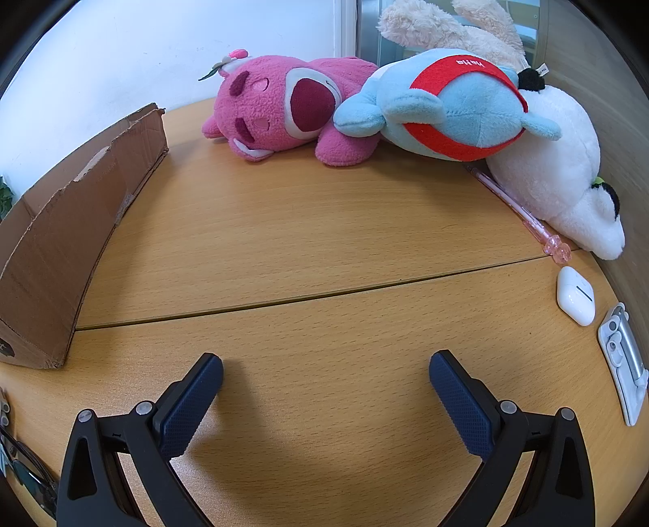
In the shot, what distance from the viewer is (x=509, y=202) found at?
0.614ft

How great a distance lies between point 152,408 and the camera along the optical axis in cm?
6.2

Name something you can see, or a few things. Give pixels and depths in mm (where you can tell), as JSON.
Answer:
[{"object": "blue plush toy", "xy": [454, 110], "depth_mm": 104}, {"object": "white earbud case", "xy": [576, 296]}, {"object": "pink plush toy", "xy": [280, 110], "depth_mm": 179}]

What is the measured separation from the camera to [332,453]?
0.288 ft

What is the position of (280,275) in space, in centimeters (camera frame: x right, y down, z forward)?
(-2.6, -0.4, 14.4)

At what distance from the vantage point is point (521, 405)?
90 millimetres

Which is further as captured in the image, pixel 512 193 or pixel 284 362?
pixel 512 193

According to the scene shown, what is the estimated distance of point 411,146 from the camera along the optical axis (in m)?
0.154

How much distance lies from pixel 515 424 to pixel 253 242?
168 millimetres

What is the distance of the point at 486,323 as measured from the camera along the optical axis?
0.121 meters

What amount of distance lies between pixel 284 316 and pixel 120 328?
0.113 metres

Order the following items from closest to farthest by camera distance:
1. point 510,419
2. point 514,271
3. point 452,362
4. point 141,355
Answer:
point 510,419 → point 452,362 → point 141,355 → point 514,271

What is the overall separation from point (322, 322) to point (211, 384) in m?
0.063

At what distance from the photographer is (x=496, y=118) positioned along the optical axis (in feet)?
0.328

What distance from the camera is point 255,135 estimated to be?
7.90 inches

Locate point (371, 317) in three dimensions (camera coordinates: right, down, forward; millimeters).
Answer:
(25, 19, 127)

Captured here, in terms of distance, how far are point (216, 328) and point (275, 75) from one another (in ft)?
0.711

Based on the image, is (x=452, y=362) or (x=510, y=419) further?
(x=452, y=362)
